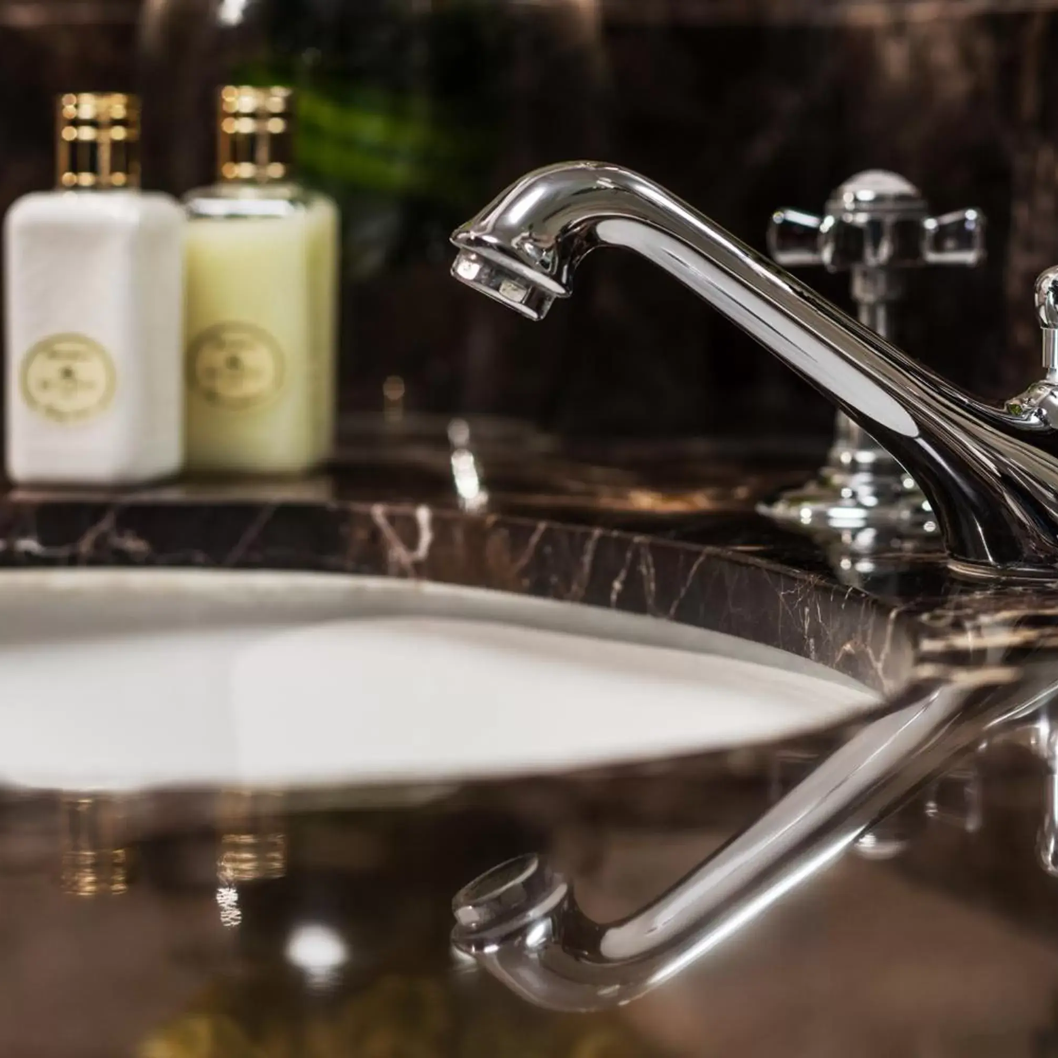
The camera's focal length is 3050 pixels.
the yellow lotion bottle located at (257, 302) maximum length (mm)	129
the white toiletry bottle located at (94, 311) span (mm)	126
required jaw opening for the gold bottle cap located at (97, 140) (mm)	27
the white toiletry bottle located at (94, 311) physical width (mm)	56
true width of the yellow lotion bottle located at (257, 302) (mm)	49
